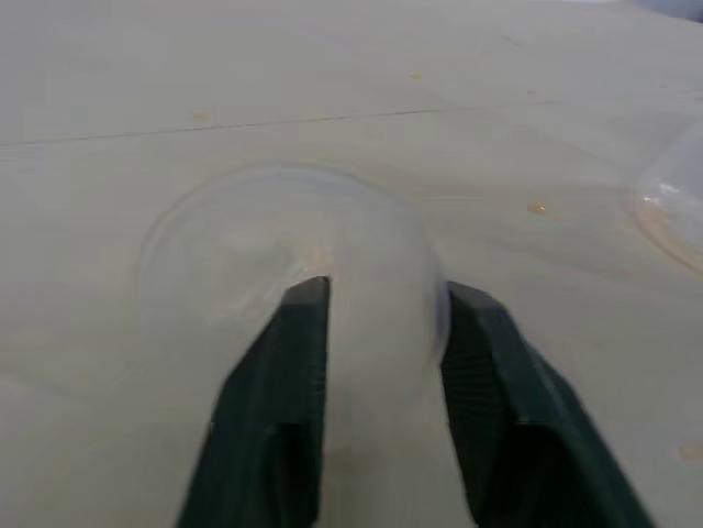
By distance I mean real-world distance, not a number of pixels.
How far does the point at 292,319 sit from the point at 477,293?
0.037 metres

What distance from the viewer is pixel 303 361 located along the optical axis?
6.8 cm

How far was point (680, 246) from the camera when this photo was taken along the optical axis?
0.619 ft

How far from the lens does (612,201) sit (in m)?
0.212

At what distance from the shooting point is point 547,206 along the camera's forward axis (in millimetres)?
204

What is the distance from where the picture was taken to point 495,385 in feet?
0.215

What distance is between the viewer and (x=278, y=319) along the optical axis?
0.246ft

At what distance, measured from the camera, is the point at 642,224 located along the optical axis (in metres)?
0.201

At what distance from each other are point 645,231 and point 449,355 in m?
0.165

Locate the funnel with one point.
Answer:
(287, 246)

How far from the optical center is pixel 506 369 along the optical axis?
0.066m

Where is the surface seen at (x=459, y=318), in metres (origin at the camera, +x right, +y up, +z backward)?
(0.021, -0.010, -0.083)

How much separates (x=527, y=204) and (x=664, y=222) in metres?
0.063

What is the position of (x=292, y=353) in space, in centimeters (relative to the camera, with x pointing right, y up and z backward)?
(-0.9, -1.4, -6.9)
